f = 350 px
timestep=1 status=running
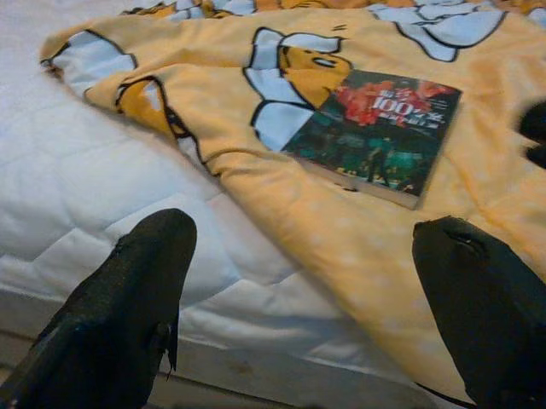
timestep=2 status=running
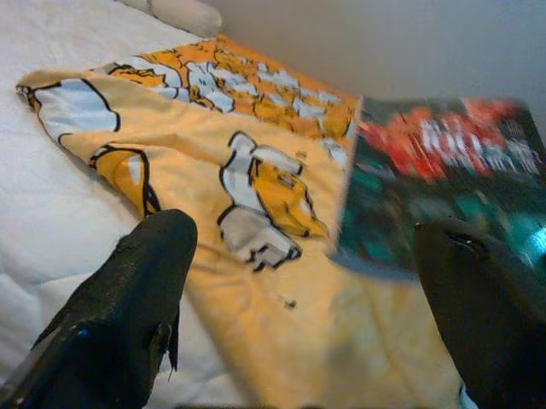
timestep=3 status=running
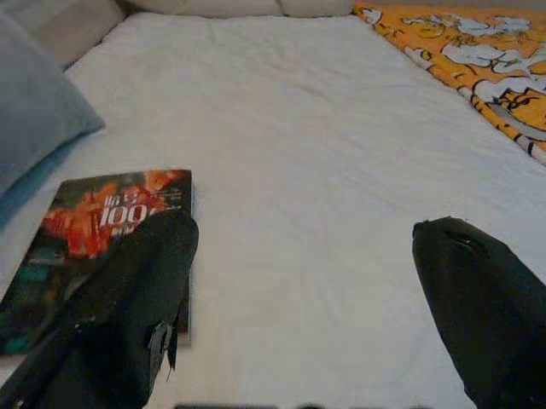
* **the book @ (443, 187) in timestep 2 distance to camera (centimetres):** 25
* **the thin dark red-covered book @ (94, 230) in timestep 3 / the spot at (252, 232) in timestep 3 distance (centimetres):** 15
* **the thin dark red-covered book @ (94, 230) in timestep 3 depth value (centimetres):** 33
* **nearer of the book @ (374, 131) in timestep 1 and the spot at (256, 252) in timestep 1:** spot at (256, 252) in timestep 1
